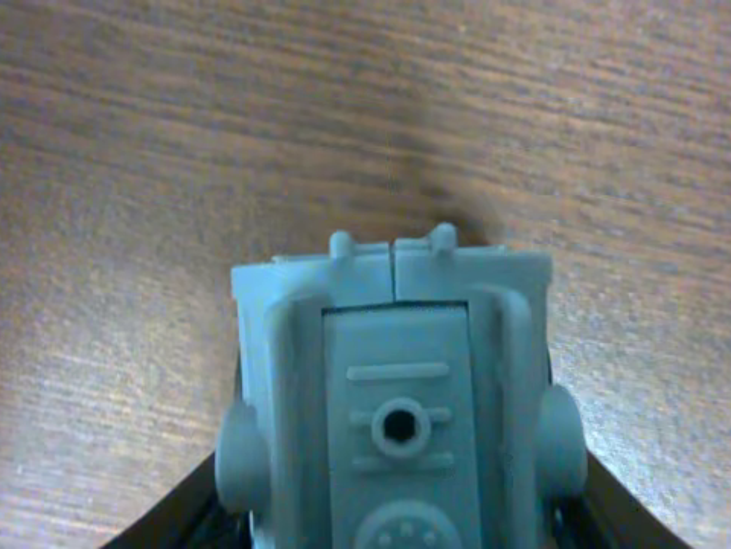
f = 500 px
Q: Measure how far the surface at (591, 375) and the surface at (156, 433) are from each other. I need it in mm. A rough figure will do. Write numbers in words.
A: One hundred eighteen millimetres.
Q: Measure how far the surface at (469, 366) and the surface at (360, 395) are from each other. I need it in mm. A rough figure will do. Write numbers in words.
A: Fifteen millimetres.
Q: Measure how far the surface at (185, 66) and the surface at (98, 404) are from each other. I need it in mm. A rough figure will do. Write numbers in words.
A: Ninety-one millimetres.
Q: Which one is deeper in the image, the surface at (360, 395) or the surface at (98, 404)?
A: The surface at (98, 404).
